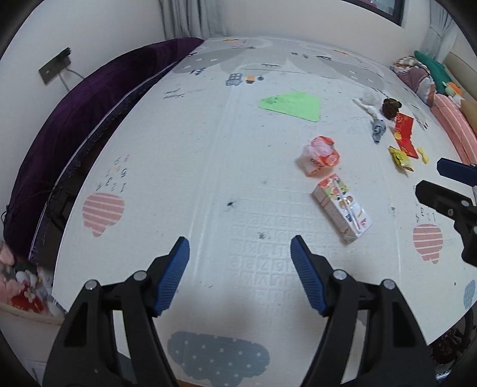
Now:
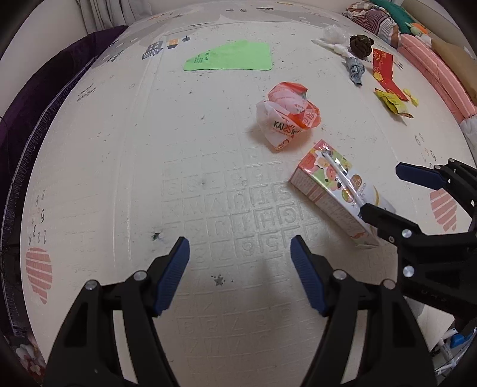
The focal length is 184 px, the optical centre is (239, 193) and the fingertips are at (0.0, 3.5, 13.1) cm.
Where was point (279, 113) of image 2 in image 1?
[314, 154]
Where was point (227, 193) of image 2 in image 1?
[276, 191]
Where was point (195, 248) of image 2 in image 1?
[253, 215]
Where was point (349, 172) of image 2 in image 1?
[346, 193]
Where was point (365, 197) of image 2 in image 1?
[353, 209]
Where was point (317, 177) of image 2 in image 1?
[326, 191]
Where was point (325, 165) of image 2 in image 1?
[333, 186]
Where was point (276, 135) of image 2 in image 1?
[310, 166]
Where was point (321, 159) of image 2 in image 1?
[331, 183]
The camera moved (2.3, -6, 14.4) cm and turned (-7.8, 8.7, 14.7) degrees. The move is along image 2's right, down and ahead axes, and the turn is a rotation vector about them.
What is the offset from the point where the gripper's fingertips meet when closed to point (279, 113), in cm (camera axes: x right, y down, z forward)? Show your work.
Same point in image 1: (314, 154)
Lens distortion: small
Without the rotation = (314, 154) rotated by (7.8, -8.7, -14.7) degrees = (271, 115)
Parallax in x = 271 - 279 = -8 px, too small to triangulate
Depth ≈ 17.4 cm
Right of the camera ≈ 4.2 cm
Down from the camera ≈ -8.3 cm
From the fingertips = (right, down, depth) - fingertips = (4.2, -8.3, 17.4) - (0.0, 3.5, 13.1) = (4.2, -11.8, 4.3) cm
Between the fingers? no
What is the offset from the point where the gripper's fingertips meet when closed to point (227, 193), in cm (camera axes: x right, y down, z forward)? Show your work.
Same point in image 1: (276, 191)
Lens distortion: small
Without the rotation = (276, 191) rotated by (7.8, -8.7, -14.7) degrees = (243, 160)
Parallax in y = 160 - 193 = -33 px
Pixels from centre = 160 - 193 = -33 px
Depth = (focal length × move down - pixels from centre × move ahead) / parallax = (184 × (-6) - (-33) × 14.4) / (-33) = (-1104 - (-475.2)) / (-33) = -628.8 / (-33) = 19.1 cm
Right of the camera = (x - centre x) × depth / focal length = (227 - 239) × 19.1 / 184 = -1.2 cm
Down from the camera = (y - centre y) × depth / focal length = (193 - 193) × 19.1 / 184 = 0.0 cm
From the fingertips = (right, down, depth) - fingertips = (-1.2, 0.0, 19.1) - (0.0, 3.5, 13.1) = (-1.2, -3.5, 6.0) cm
Between the fingers? no
